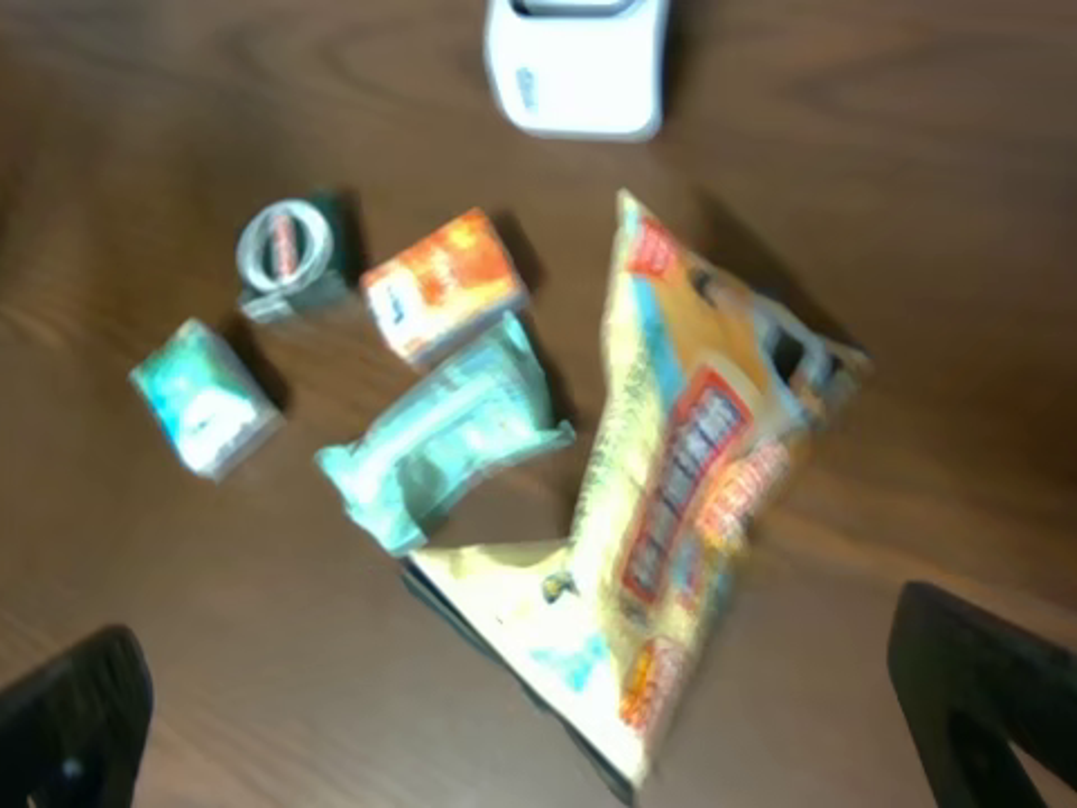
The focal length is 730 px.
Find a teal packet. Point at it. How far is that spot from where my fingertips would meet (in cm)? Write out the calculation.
Where the fingertips would meet: at (494, 668), depth ≈ 9.5 cm
Teal packet: at (470, 423), depth ≈ 33.6 cm
Ahead = object depth - fingertip depth = 33.6 - 9.5 = 24.1 cm
Right of the fingertips ≈ -1.2 cm
Down from the fingertips ≈ -2.5 cm
Distance = √(ahead² + right² + down²) = √(24.1² + (-1.2)² + (-2.5)²) = 24.3 cm
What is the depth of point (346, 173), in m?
0.454
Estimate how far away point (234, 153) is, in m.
0.487
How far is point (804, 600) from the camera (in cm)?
30.8
